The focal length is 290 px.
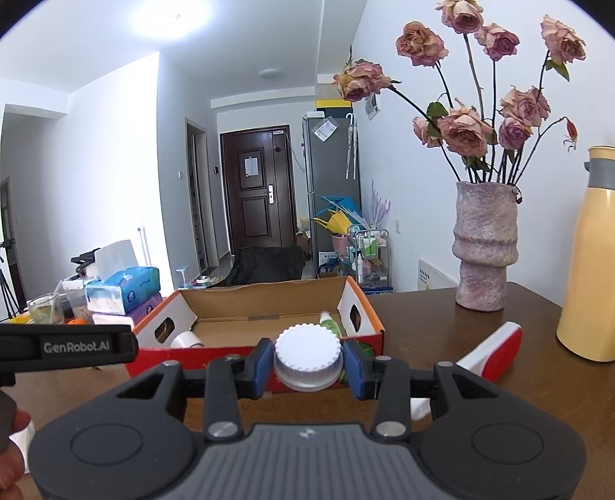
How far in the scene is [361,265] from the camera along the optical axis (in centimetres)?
203.4

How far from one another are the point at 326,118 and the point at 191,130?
6.188ft

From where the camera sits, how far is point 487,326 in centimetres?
42.3

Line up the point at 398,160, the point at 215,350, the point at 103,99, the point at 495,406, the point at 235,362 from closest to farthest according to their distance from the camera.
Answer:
1. the point at 495,406
2. the point at 235,362
3. the point at 215,350
4. the point at 398,160
5. the point at 103,99

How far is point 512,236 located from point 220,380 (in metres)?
0.531

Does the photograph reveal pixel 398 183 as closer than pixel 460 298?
No

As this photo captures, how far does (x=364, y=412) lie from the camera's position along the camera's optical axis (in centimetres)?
28.3

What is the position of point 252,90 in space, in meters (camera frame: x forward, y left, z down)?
(3.716, 0.880, -2.928)

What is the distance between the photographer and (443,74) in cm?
86.1

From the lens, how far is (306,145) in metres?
2.808

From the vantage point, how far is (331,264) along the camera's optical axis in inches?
111.28

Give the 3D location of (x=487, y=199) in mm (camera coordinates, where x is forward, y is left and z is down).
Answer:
(411, -310, -136)

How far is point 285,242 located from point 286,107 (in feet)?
7.643

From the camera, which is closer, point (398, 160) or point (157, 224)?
point (398, 160)

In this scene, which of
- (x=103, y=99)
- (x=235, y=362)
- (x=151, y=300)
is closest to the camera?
(x=235, y=362)

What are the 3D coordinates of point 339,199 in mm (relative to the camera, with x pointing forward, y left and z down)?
(2627, -291, -739)

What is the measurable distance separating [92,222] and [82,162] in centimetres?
72.4

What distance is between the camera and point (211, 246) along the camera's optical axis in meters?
3.925

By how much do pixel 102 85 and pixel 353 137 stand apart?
2.961 meters

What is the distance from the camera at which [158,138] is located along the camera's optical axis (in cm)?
231.8

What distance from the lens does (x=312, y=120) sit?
270.7 cm

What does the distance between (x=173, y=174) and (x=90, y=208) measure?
3.426 feet
